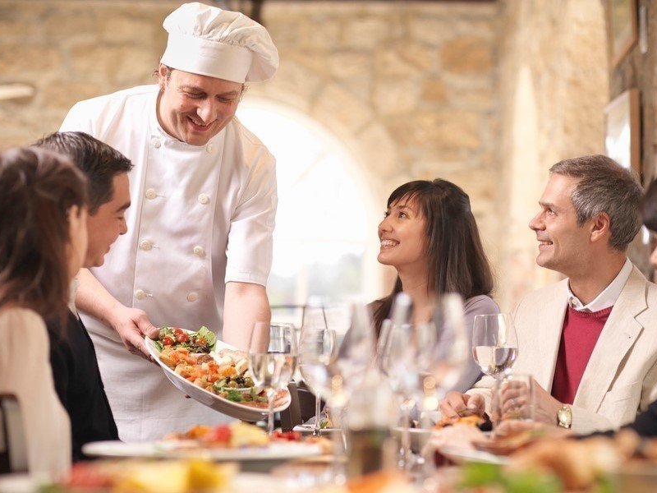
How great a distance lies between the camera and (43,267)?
63.1 inches

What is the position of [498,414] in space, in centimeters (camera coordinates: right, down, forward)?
(32, 31, 179)

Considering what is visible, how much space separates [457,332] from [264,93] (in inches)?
229

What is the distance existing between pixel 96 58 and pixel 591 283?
528 centimetres

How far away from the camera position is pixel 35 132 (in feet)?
23.6

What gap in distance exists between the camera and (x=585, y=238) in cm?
275

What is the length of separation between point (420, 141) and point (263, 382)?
220 inches

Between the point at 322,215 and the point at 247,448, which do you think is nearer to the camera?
the point at 247,448

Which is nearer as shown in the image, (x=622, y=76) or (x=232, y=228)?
(x=232, y=228)

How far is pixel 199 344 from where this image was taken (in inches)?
102

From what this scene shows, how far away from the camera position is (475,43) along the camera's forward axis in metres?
7.30

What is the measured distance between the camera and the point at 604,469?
1.15 m

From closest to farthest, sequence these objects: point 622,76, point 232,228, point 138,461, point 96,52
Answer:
point 138,461 → point 232,228 → point 622,76 → point 96,52

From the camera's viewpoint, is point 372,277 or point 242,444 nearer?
point 242,444

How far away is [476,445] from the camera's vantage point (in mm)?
1569

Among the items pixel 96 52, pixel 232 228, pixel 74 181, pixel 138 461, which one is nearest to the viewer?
pixel 138 461

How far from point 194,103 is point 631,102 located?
190 cm

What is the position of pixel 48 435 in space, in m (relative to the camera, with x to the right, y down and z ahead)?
(-0.42, 0.29, 1.47)

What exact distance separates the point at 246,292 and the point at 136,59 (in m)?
4.62

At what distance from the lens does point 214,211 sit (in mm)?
3031

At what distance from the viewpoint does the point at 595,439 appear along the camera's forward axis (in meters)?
1.51

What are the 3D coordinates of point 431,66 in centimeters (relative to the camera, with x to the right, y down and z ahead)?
(78, -136, 726)

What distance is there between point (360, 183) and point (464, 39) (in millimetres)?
1353
